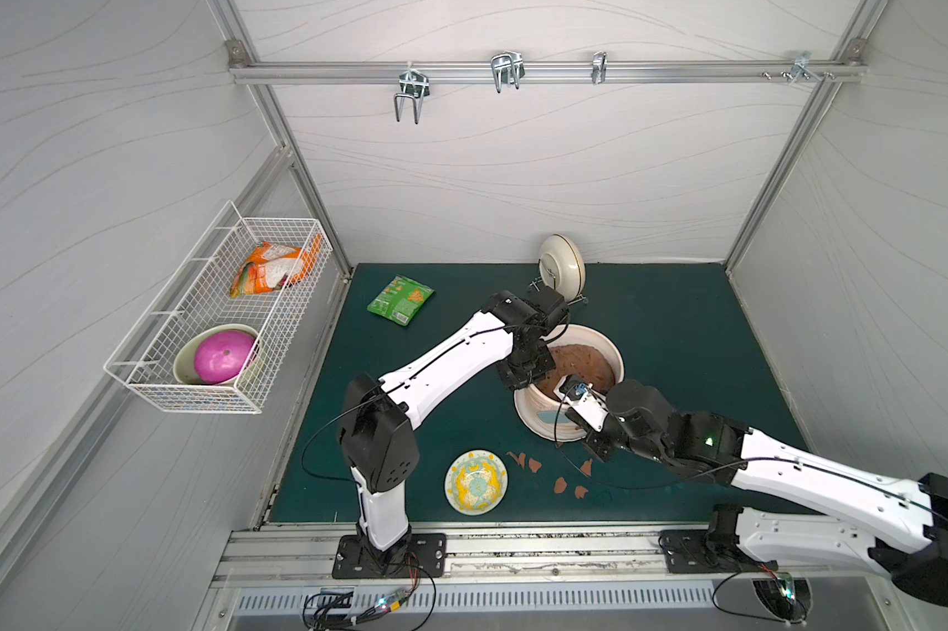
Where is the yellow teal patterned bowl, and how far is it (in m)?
(476, 481), 0.827 m
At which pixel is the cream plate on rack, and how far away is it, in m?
(560, 264), 1.011 m
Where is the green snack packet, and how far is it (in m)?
(401, 298), 1.120 m
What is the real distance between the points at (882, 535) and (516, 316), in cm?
48.4
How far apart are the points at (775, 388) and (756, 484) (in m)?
0.60
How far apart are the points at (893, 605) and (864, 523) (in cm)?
47.6
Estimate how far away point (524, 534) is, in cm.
78.3
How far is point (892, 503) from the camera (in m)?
0.43
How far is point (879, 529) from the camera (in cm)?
44.0
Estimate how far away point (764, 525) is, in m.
0.62
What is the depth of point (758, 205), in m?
1.09
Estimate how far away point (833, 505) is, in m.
0.45
